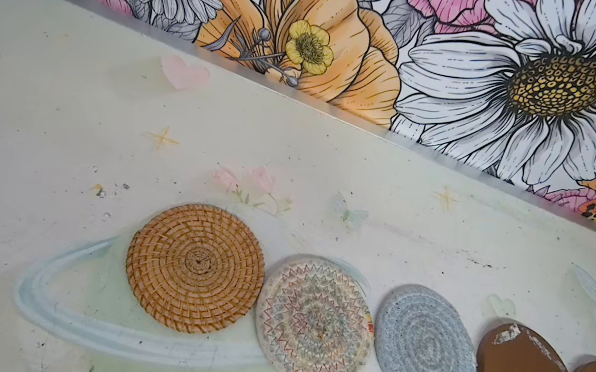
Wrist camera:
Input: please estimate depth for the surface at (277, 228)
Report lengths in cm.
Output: Depth: 36.5 cm.
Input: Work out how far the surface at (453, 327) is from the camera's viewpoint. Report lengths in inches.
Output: Depth: 14.0 in.
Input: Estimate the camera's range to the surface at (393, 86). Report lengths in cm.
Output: The surface at (393, 86) sits about 48.7 cm away.
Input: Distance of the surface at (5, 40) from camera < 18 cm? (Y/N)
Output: N.
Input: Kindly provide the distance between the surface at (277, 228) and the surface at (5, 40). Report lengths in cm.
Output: The distance is about 30.5 cm.
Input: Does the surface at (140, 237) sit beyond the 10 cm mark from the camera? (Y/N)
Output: Y.
